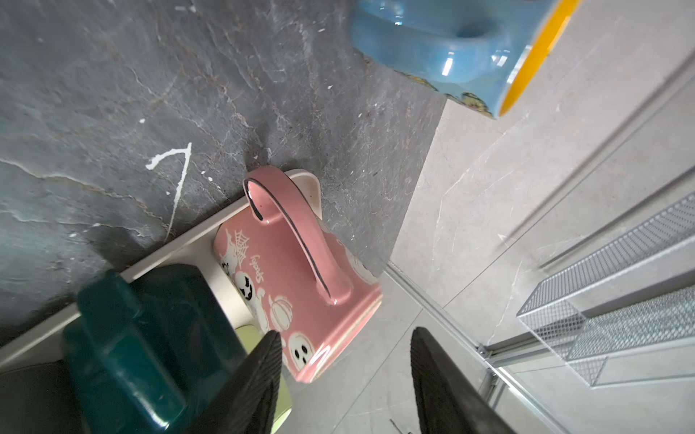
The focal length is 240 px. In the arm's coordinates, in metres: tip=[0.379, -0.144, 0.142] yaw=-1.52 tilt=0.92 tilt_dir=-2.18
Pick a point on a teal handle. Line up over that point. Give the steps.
Teal handle: pixel (107, 302)
Where the gripper would land: (183, 160)
Offset right in the picture ≈ -0.064 m
Offset up in the picture ≈ -0.015 m
Picture right, in the arm's axes = (cos(yaw), sin(yaw)) = (cos(-1.52), sin(-1.52)) = (0.051, -0.999)
Picture up, in the arm's axes = (-sin(yaw), cos(yaw)) = (0.999, 0.051)
Move = offset right × picture right + offset up × picture up = -0.064 × (0.051, -0.999) + (-0.015) × (0.999, 0.051) = (-0.018, 0.063) m
Goal = tip + move = (0.379, -0.144) + (-0.018, 0.063) = (0.361, -0.081) m
Length of the move = √((-0.018)² + 0.063²) = 0.066 m
Lined up to begin with (within 0.02 m)? 0.066 ≥ 0.02, so no
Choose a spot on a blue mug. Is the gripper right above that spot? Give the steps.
Blue mug: pixel (471, 49)
Where the gripper would land: (183, 160)
Offset right in the picture ≈ 0.117 m
Offset up in the picture ≈ 0.052 m
Picture right, in the arm's axes = (cos(yaw), sin(yaw)) = (cos(-1.52), sin(-1.52)) = (0.051, -0.999)
Picture up, in the arm's axes = (-sin(yaw), cos(yaw)) = (0.999, 0.051)
Move = offset right × picture right + offset up × picture up = 0.117 × (0.051, -0.999) + 0.052 × (0.999, 0.051) = (0.058, -0.114) m
Goal = tip + move = (0.379, -0.144) + (0.058, -0.114) = (0.437, -0.258) m
Length of the move = √(0.058² + (-0.114)²) = 0.128 m
Lined up (within 0.02 m)? 0.128 ≥ 0.02, so no
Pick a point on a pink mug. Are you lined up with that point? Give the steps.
Pink mug: pixel (310, 291)
Where the gripper would land: (183, 160)
Offset right in the picture ≈ 0.009 m
Offset up in the picture ≈ -0.050 m
Picture right, in the arm's axes = (cos(yaw), sin(yaw)) = (cos(-1.52), sin(-1.52)) = (0.051, -0.999)
Picture up, in the arm's axes = (-sin(yaw), cos(yaw)) = (0.999, 0.051)
Move = offset right × picture right + offset up × picture up = 0.009 × (0.051, -0.999) + (-0.050) × (0.999, 0.051) = (-0.049, -0.012) m
Goal = tip + move = (0.379, -0.144) + (-0.049, -0.012) = (0.330, -0.156) m
Length of the move = √((-0.049)² + (-0.012)²) = 0.050 m
Lined up (within 0.02 m)? 0.050 ≥ 0.02, so no
